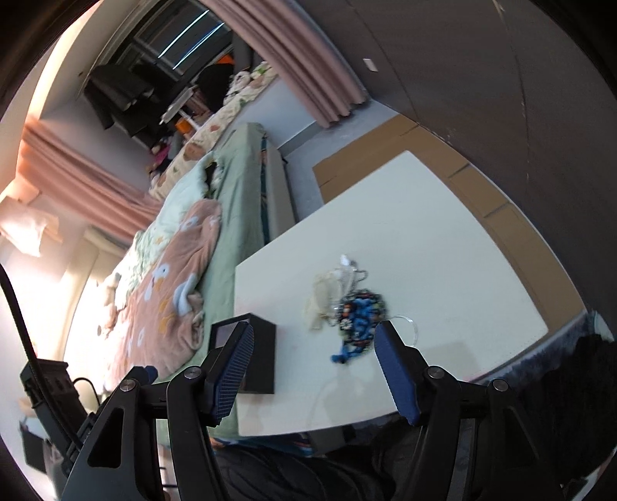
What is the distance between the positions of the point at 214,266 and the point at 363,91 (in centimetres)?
155.5

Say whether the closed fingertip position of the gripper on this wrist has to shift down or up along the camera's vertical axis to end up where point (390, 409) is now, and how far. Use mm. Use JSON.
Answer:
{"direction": "down", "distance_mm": 117}

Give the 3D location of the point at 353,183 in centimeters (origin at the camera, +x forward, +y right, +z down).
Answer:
(112.0, 20.1, -40.6)

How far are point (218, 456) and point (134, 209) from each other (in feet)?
6.96

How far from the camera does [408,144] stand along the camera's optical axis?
1.00m

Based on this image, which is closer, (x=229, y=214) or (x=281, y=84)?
(x=229, y=214)

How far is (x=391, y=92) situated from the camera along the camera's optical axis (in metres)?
1.02

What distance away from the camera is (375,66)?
903 mm

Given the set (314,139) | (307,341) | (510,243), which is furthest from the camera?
(314,139)

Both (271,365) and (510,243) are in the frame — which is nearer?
(271,365)

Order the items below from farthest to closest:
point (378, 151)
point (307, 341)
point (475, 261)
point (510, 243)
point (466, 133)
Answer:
point (378, 151), point (466, 133), point (510, 243), point (307, 341), point (475, 261)

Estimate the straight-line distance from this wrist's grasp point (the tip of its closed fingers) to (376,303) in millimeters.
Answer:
169

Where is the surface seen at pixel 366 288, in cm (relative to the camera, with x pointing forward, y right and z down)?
(30.6, 7.0, 3.1)

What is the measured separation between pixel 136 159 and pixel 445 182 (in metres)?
2.68

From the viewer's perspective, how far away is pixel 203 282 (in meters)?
0.61

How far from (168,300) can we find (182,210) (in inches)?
19.84

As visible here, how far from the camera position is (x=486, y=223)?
24.61 inches

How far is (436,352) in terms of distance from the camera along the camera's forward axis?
213 mm

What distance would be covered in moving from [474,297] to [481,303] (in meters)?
0.01

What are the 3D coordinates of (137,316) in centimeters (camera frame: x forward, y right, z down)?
(68.8, -64.6, 19.0)

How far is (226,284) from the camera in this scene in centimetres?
53.4

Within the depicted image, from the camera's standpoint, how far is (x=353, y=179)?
1.13 m

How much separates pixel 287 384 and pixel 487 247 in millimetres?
314

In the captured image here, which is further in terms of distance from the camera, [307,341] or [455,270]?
[307,341]

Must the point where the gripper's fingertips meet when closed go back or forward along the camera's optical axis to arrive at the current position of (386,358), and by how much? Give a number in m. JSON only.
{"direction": "back", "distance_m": 0.036}

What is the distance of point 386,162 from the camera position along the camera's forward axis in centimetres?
104.5

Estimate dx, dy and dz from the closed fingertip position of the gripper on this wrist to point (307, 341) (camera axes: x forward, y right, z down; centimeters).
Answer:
(19.4, -0.9, 7.1)
